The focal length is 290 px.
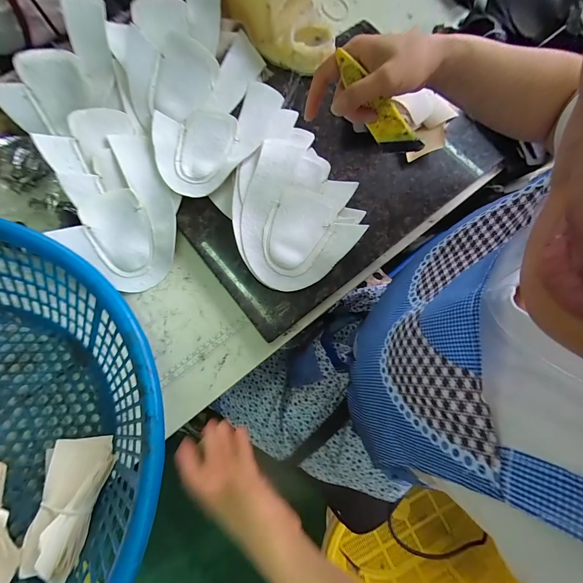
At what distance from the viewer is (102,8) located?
1.362ft

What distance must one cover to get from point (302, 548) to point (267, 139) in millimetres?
515

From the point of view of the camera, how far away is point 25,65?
399 mm

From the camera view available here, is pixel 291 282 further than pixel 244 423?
No

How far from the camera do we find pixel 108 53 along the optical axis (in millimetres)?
427

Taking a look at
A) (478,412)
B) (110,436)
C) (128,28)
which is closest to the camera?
(478,412)

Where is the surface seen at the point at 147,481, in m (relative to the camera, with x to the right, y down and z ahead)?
(-0.139, 0.182, 0.267)

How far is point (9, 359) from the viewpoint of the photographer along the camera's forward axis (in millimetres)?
371

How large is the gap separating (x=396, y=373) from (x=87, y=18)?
634 mm

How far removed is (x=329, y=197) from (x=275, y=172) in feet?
0.297

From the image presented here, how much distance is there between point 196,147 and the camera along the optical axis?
1.477ft

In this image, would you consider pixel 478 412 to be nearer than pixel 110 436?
Yes

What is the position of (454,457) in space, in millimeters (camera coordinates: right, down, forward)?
(109, 111, 195)

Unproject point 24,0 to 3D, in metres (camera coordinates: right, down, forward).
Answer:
(-0.687, -0.748, 0.712)

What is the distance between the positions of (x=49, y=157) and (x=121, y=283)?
0.199 meters

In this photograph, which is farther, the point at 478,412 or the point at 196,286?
the point at 196,286

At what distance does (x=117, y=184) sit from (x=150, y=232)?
8.6 centimetres

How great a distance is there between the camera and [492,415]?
179 mm

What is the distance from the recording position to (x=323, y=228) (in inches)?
16.51

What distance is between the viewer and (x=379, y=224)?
1.466ft

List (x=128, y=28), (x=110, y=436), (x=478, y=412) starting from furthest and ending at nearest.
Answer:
(x=128, y=28) > (x=110, y=436) > (x=478, y=412)

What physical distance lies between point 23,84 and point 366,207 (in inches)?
21.33

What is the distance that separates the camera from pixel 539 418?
0.531 feet
